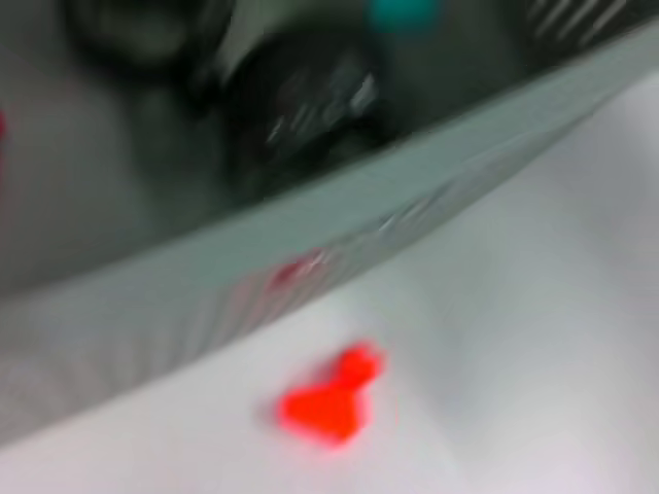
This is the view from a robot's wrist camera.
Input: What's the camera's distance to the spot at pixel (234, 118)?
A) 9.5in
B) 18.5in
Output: A)
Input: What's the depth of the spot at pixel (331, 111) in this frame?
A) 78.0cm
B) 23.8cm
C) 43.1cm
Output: B)
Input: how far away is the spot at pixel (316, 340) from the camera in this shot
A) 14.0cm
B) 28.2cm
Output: B)
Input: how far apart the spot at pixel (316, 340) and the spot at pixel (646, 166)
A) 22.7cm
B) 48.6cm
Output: A)
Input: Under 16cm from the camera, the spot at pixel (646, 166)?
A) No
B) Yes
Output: A)
